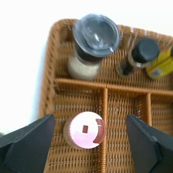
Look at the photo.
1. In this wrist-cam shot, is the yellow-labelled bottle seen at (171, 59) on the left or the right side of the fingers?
right
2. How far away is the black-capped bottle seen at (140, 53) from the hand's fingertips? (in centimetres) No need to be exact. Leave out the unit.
15
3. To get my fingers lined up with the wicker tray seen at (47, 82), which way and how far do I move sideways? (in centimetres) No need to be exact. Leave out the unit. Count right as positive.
-7
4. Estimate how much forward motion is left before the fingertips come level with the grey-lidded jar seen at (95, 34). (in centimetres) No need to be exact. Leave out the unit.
12
